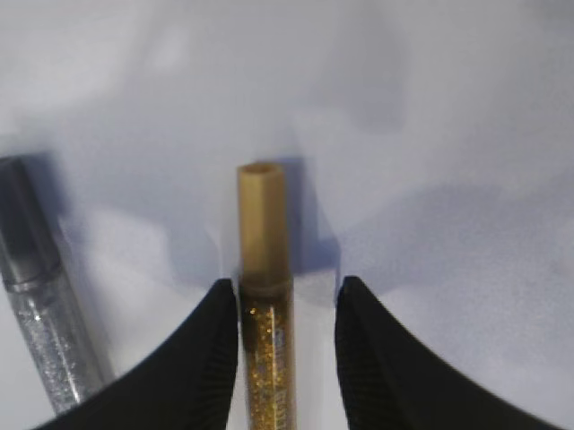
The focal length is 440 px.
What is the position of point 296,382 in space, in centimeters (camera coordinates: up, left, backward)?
(-5.7, -0.2, -13.6)

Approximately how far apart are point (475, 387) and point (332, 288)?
0.190 feet

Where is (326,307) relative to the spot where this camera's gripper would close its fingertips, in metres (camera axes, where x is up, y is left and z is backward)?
(-0.006, -0.012, -0.006)

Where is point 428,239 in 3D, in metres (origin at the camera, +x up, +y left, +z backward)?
(-0.011, -0.038, -0.119)

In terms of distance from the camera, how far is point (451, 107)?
10.7 centimetres

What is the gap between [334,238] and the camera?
0.120 m

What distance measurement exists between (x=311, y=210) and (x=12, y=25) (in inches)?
3.33

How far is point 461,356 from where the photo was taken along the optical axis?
13.1 cm

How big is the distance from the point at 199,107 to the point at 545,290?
0.349 feet

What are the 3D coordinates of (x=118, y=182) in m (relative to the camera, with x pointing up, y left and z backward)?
(0.004, 0.045, -0.116)

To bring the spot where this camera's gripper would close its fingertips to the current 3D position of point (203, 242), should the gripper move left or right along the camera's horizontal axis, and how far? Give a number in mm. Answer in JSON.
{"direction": "left", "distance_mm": 22}

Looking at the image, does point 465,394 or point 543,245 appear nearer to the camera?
point 465,394

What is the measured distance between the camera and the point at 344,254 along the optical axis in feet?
0.398

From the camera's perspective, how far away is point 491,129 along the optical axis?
4.29 inches

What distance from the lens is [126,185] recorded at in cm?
11.6

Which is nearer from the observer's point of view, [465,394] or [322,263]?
[465,394]

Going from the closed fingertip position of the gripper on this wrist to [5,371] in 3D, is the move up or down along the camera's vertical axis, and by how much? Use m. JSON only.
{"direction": "down", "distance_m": 0.028}

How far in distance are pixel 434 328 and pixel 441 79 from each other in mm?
70

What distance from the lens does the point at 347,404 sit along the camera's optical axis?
0.351 feet

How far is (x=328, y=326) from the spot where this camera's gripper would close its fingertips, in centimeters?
1.9

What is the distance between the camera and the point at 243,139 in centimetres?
11.1

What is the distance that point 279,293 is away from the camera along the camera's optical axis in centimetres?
11.0

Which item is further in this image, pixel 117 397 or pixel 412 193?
pixel 412 193

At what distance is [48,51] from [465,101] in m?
0.100

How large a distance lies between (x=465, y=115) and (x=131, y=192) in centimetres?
8.7
